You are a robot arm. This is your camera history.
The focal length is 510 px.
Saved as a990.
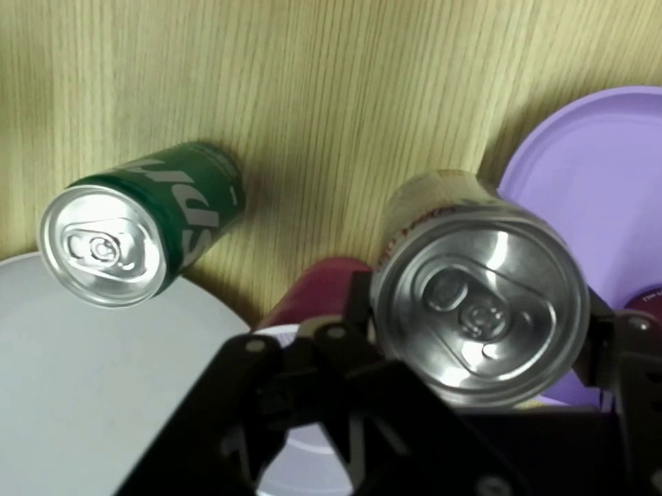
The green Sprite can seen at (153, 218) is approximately 5.6cm in width.
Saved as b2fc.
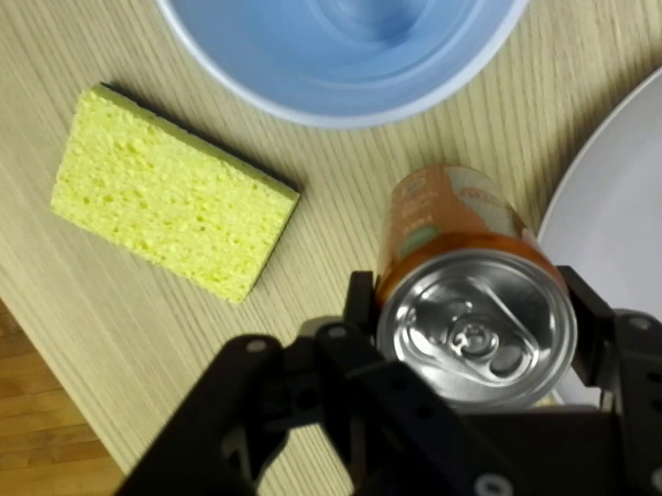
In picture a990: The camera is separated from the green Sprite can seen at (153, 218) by 19.9cm.
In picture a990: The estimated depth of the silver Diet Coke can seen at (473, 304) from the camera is 13.0cm.
